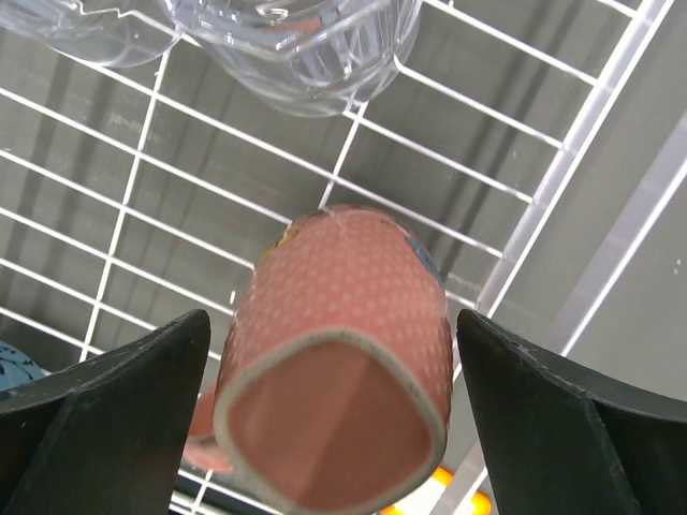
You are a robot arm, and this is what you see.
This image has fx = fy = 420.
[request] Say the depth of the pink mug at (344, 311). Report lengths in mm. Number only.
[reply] 121
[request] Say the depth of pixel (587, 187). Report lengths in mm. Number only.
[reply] 217
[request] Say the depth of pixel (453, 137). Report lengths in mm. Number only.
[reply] 213
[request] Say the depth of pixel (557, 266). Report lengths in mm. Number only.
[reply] 227
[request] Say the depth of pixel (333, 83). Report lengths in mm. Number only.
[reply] 128
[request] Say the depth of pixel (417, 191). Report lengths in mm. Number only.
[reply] 220
